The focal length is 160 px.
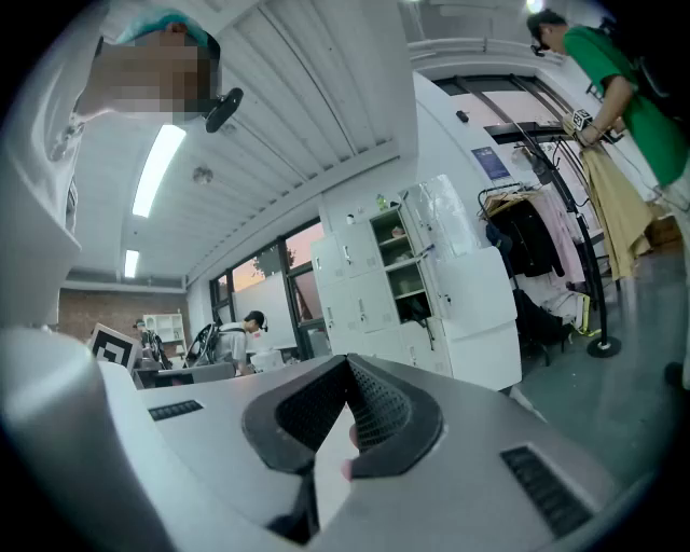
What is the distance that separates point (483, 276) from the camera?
0.822 meters

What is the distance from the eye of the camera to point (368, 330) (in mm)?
1211

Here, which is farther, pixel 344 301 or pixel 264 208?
pixel 264 208

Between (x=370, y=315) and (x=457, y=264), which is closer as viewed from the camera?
(x=457, y=264)

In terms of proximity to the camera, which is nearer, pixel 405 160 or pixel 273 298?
pixel 405 160

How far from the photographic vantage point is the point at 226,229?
2332 millimetres

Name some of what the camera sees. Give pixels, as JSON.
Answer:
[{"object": "blue wall sign", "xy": [491, 162]}]

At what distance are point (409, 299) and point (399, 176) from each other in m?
1.387

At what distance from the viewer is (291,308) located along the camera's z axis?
231.4 centimetres

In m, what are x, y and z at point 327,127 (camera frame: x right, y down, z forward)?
(-0.185, -1.513, 1.308)

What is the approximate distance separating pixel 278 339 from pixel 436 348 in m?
2.304

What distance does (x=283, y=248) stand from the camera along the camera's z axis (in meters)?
2.534

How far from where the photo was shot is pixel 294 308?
233.6 centimetres

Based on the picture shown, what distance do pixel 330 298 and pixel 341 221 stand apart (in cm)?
98.1

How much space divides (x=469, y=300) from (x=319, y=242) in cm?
123.5

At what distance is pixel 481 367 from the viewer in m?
0.808

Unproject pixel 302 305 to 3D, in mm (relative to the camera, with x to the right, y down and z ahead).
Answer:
(-641, 433, 2362)

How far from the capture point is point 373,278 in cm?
123.1
